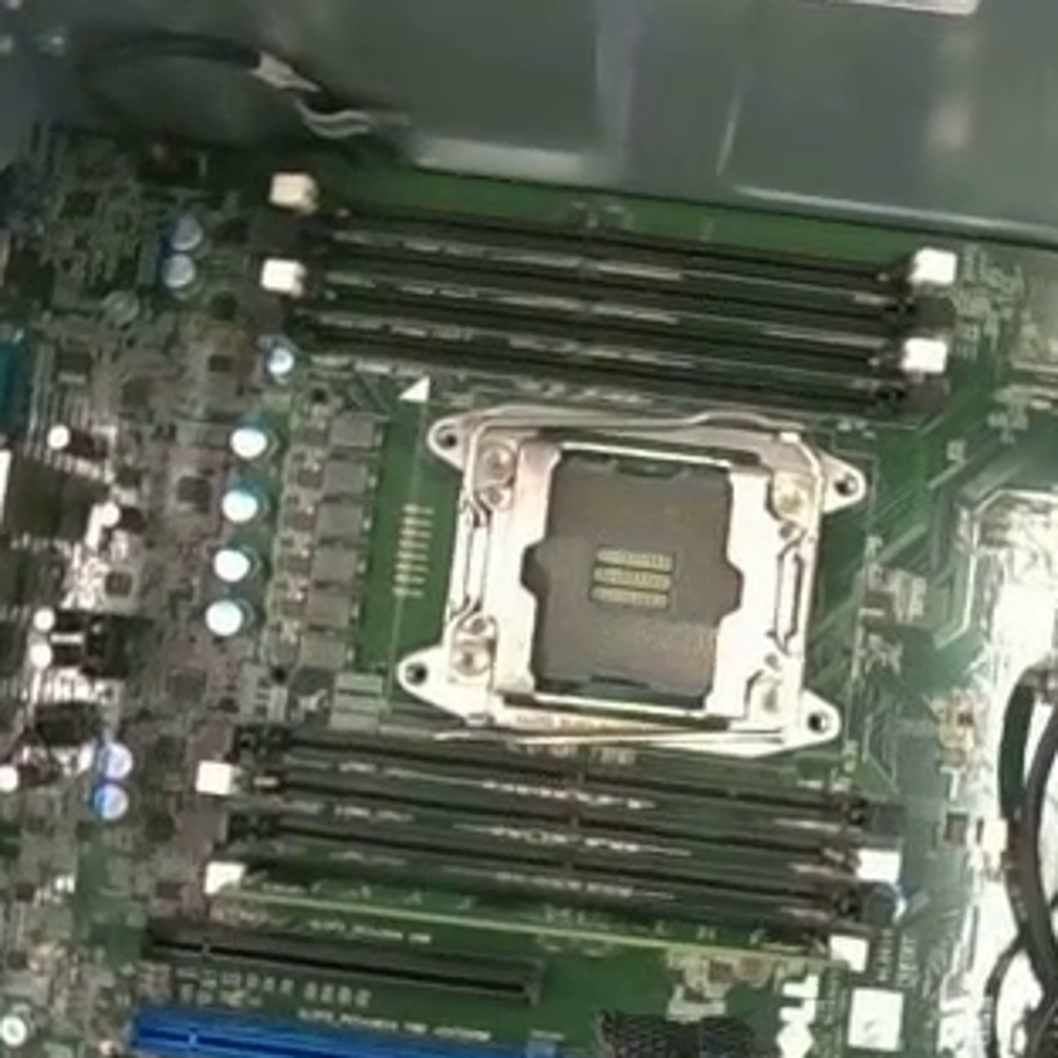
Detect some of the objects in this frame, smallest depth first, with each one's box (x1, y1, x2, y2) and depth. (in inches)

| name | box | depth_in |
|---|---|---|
| black RAM slot | [145, 919, 541, 1004] | 12.0 |
| black RAM slot | [237, 838, 889, 940] | 12.1 |
| black RAM slot | [264, 801, 855, 903] | 12.2 |
| black RAM slot | [257, 761, 855, 869] | 12.2 |
| silver CPU socket | [399, 406, 865, 757] | 12.3 |
| black RAM slot | [314, 267, 896, 379] | 12.5 |
| black RAM slot | [287, 311, 913, 419] | 12.5 |
| black RAM slot | [311, 243, 923, 341] | 12.5 |
| black RAM slot | [321, 210, 909, 301] | 12.5 |

